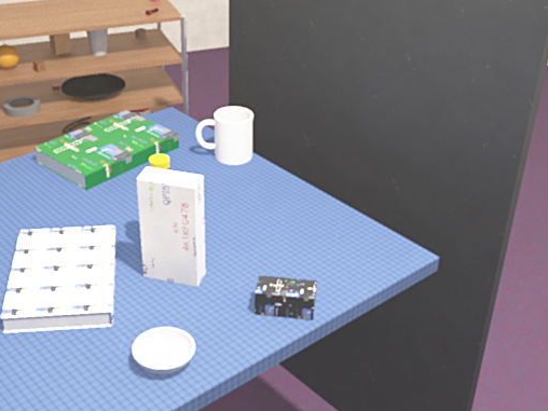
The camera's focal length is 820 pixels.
From the camera, how far is the surface at (60, 238) in m? No need to be exact.

1.3 m

From the camera, how far is the surface at (125, 128) in m? No need to be exact.

1.6 m

From the camera, how far is the book at (106, 149) in m? No need to be exact.

1.6 m

From the camera, how far is the mug at (230, 135) in m? No need to be exact.

1.6 m

From the camera, how far is the surface at (183, 210) in m? No need to be exact.

1.2 m

From the camera, how far is the box at (172, 225) in m? No need to be exact.

1.2 m

